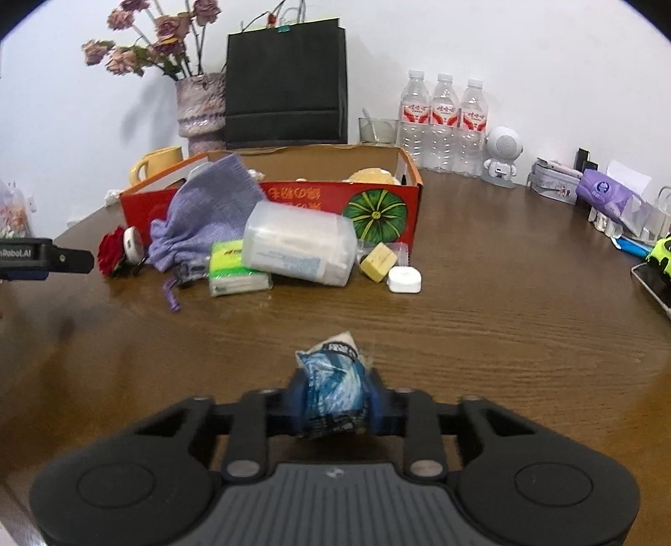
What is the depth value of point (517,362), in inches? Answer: 7.3 inches
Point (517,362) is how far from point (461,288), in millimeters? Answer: 88 millimeters
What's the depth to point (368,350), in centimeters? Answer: 19.8 centimeters
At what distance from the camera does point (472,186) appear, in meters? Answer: 0.547 meters
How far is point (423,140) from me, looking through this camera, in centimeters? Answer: 58.8 centimeters
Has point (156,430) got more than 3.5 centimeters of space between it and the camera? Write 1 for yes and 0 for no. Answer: 1
